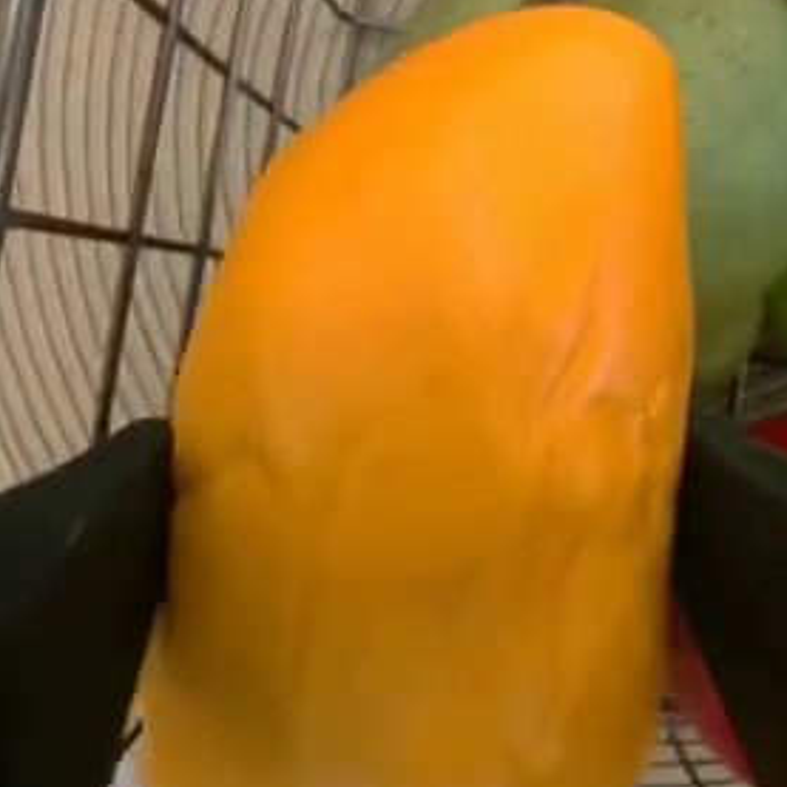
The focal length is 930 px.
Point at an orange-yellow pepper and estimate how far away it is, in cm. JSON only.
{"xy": [436, 402], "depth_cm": 8.5}
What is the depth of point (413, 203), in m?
0.09
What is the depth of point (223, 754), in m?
0.09
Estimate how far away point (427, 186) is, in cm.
8.7
